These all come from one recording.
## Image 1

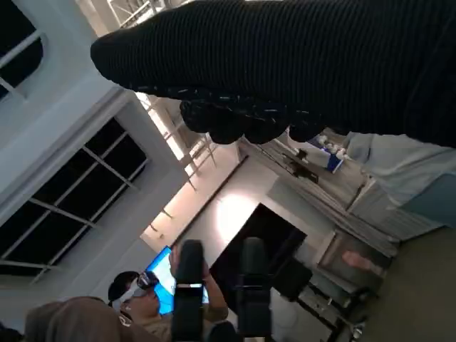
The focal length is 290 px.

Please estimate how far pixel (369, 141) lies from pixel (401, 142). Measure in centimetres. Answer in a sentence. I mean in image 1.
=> My estimate is 14.0 cm.
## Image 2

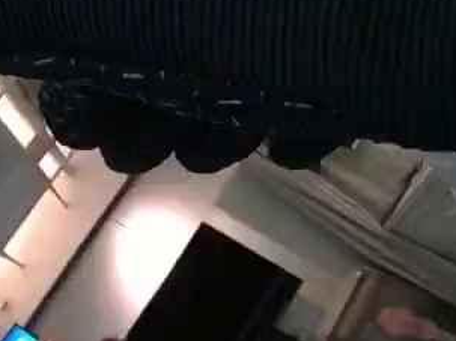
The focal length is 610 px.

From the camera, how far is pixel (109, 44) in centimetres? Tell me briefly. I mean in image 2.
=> About 7.3 cm from the camera.
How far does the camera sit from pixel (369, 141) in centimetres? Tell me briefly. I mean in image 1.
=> Maybe 110.1 cm.
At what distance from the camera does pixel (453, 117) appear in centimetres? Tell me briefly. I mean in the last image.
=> Estimated at 6.5 cm.
